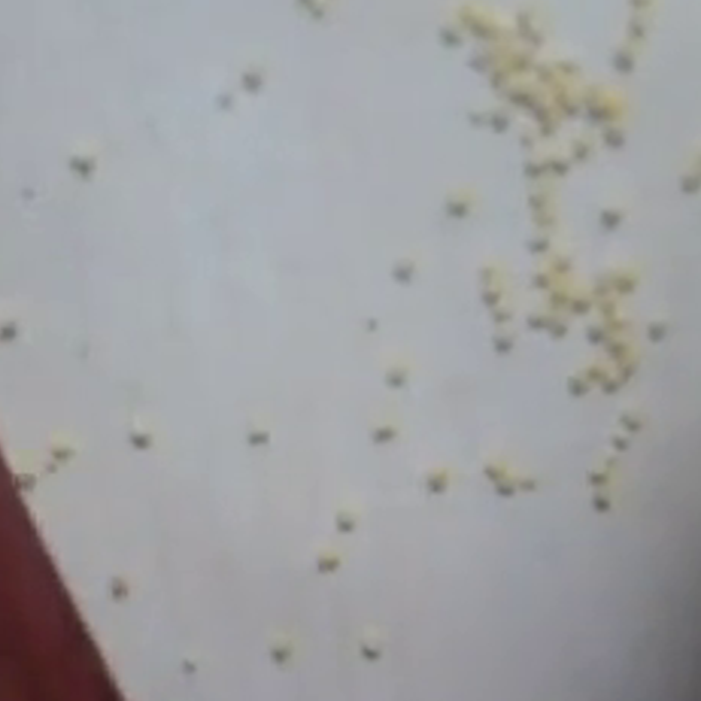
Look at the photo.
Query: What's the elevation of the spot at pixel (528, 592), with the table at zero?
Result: It's 0 millimetres up.
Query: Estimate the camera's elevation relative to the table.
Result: The camera is at 116 millimetres.
